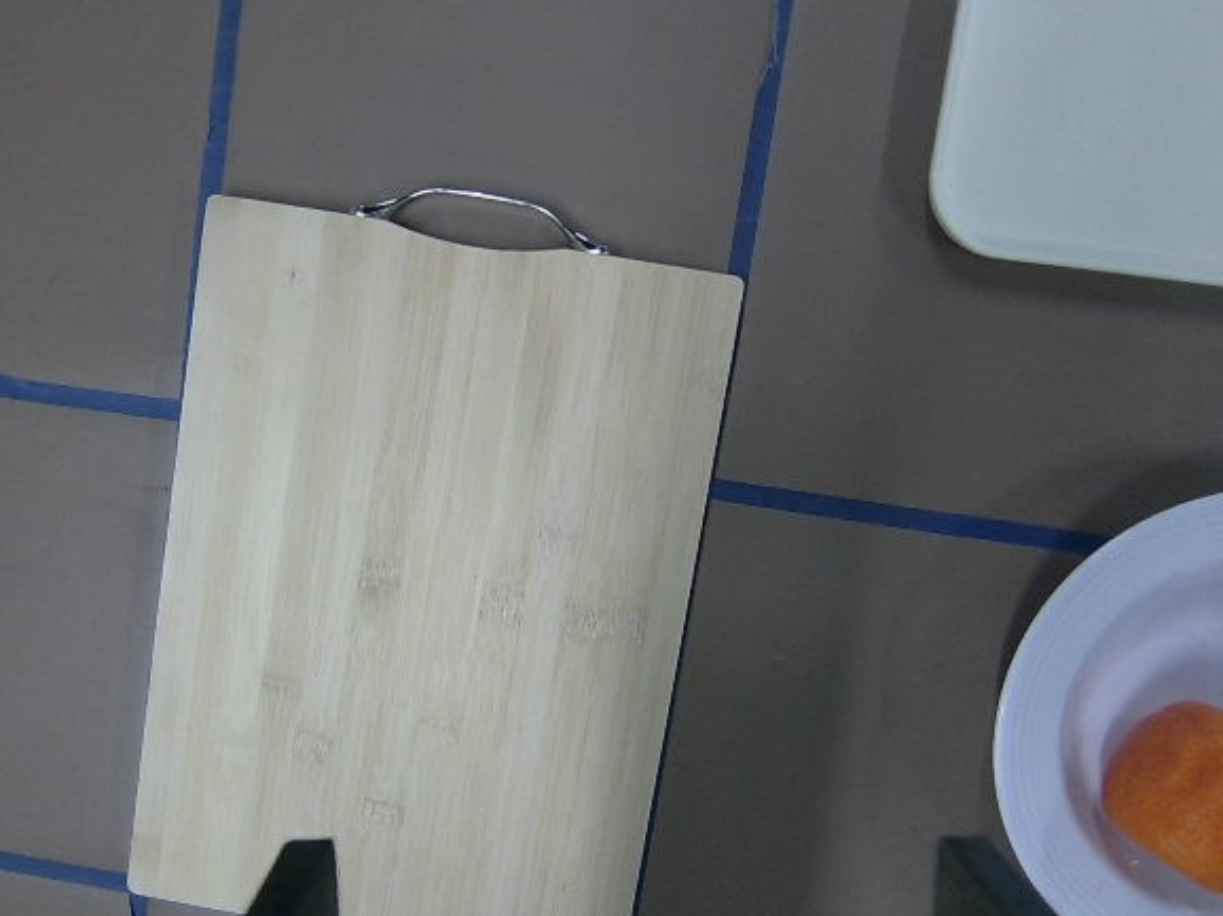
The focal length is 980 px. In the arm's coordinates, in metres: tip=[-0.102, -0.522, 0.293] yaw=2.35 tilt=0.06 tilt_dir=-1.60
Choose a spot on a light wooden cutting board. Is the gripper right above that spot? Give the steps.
Light wooden cutting board: at (443, 574)
Going straight down, the gripper lands at: (610, 590)
Error right in the picture ~ -0.078 m
Error up in the picture ~ 0.009 m
Picture right, in the arm's axes = (cos(yaw), sin(yaw)) = (cos(2.35), sin(2.35)) = (-0.703, 0.711)
Picture up, in the arm's axes = (-sin(yaw), cos(yaw)) = (-0.711, -0.703)
Move = error right * picture right + error up * picture up = -0.078 * (-0.703, 0.711) + 0.009 * (-0.711, -0.703) = (0.048, -0.062) m
New position = tip + move = (-0.102, -0.522) + (0.048, -0.062) = (-0.054, -0.584) m
Length of the move = sqrt(0.048**2 + (-0.062)**2) = 0.078 m
Lined up (within 0.02 m)? 0.078 >= 0.02, so no
